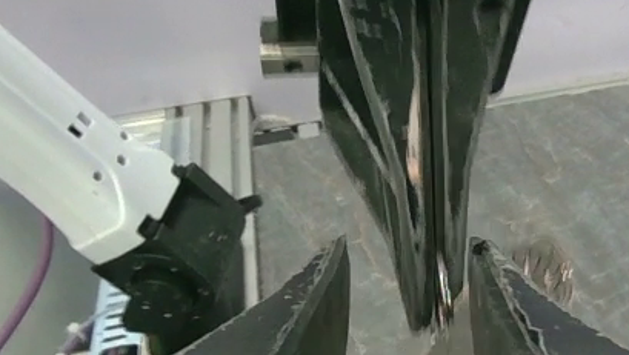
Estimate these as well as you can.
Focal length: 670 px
[request] How far does the camera sit from the point at <311, 82>? Tell me briefly.
[reply] About 28.6 inches from the camera.
[request] The point at <302, 300> — depth? Tell me briefly.
[reply] The point at <302, 300> sits about 4.2 inches away.
[request] Depth of the point at <129, 60> from the viewer? Tell me briefly.
[reply] That's 28.3 inches.
[request] From the camera's point of view, how much farther is the point at <173, 22> than the point at <435, 91>? Tell me briefly.
[reply] Estimated 21.1 inches.
[request] What distance is the point at <211, 117> from the camera at? Tell me briefly.
[reply] Roughly 28.9 inches.
